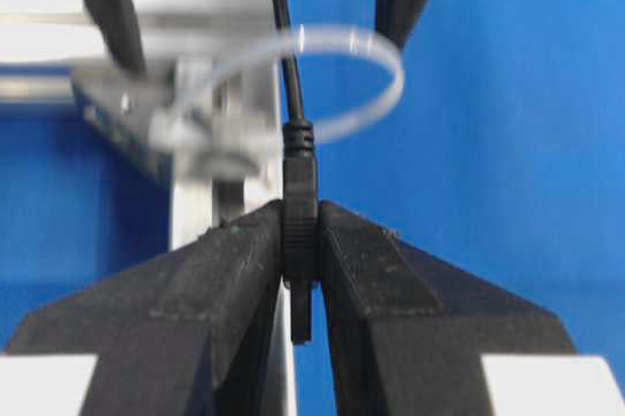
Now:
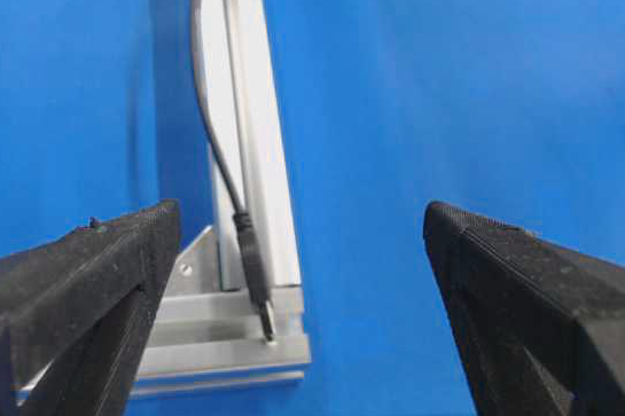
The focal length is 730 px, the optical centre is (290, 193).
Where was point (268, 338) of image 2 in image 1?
out of view
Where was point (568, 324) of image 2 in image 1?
on the gripper
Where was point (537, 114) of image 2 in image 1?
out of view
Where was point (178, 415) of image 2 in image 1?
out of view
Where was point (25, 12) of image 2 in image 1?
out of view
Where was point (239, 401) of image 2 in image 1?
out of view
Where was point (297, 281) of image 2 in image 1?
out of view
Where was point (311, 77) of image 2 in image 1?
out of view
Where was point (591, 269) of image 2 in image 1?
on the gripper
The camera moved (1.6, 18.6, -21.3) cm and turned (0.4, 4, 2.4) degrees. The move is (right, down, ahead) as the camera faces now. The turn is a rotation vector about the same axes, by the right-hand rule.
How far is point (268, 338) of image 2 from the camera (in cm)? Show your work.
In image 1: out of view, so can't triangulate
Estimated depth ≈ 26.8 cm
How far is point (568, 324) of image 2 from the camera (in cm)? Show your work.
In image 1: it moves with the camera, so can't triangulate
Estimated depth ≈ 8.7 cm
